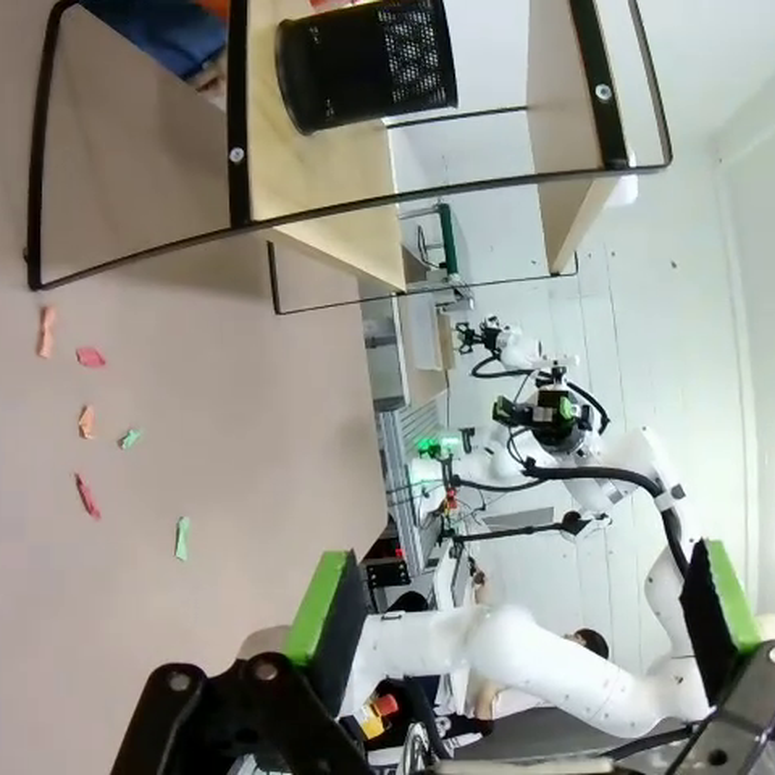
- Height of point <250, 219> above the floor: 159 millimetres
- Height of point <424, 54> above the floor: 250 millimetres
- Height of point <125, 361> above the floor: 0 millimetres
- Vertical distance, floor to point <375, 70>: 222 millimetres
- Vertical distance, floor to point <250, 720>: 221 millimetres
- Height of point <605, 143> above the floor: 331 millimetres
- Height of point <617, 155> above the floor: 336 millimetres
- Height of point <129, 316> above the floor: 0 millimetres
